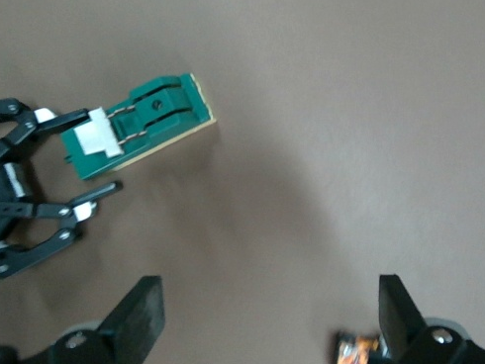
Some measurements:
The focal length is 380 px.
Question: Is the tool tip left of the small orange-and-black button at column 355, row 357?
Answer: Yes

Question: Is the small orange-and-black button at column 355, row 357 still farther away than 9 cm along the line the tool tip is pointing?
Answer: Yes

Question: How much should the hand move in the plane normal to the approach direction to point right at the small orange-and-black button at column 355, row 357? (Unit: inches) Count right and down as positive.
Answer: [2.4, 4.7]

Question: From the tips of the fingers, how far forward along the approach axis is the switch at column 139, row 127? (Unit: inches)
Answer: 6.1

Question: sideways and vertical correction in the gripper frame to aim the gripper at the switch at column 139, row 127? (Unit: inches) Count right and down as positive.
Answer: [-4.5, -2.4]

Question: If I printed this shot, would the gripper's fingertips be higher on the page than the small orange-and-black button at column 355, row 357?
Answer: Yes

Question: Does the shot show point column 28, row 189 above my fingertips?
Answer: Yes

